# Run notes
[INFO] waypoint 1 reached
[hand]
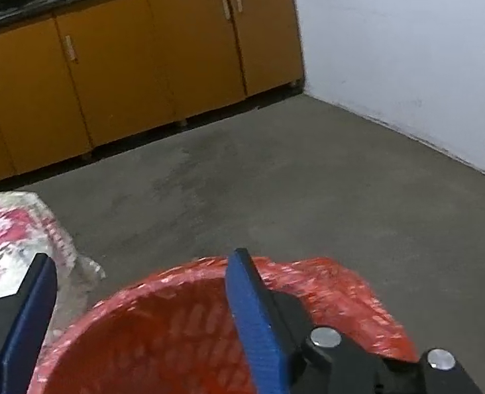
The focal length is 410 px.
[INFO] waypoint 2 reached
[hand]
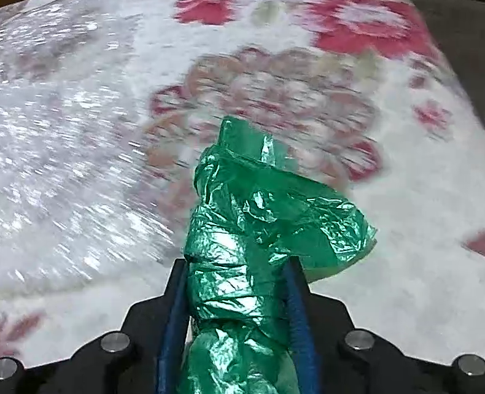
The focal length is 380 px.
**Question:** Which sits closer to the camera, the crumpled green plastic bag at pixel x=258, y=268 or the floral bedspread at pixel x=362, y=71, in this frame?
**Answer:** The crumpled green plastic bag

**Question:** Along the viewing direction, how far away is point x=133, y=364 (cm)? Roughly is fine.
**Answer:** Around 7 centimetres

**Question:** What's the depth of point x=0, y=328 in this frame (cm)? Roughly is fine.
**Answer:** Around 13 centimetres

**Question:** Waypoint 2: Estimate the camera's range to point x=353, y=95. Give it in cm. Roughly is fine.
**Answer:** Around 20 centimetres

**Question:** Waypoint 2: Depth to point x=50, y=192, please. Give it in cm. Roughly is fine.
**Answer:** Around 17 centimetres

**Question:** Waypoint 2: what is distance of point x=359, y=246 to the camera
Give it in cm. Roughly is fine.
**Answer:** Around 14 centimetres

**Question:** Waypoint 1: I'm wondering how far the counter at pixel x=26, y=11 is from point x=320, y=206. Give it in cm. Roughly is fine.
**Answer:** Around 135 centimetres

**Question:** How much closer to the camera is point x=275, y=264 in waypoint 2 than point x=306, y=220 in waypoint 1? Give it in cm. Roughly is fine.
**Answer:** 115 centimetres

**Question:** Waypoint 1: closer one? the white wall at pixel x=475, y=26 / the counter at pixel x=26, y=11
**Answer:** The white wall

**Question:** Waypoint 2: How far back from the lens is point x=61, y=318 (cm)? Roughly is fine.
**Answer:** Around 13 centimetres

